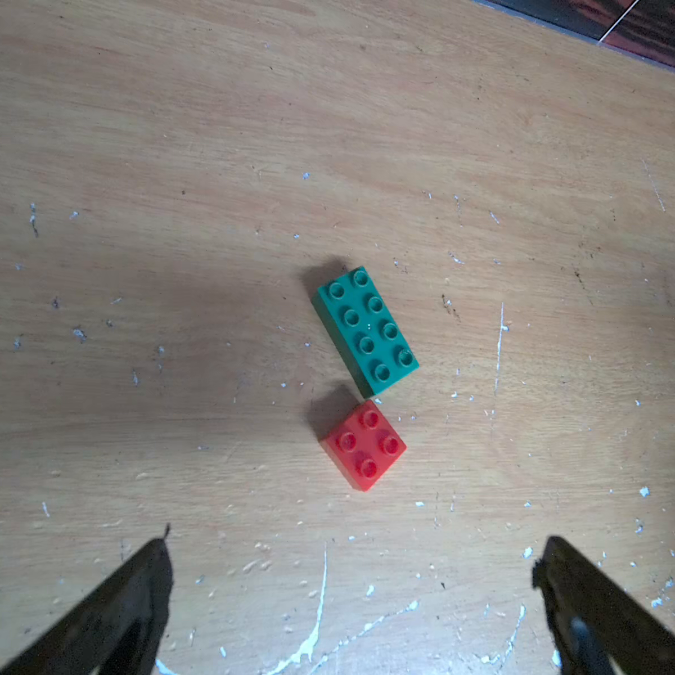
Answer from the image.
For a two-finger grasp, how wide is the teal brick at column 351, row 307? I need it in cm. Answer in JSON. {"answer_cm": 3.6}
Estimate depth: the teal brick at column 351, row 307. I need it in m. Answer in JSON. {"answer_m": 0.214}
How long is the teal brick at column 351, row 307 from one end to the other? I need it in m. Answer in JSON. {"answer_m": 0.063}
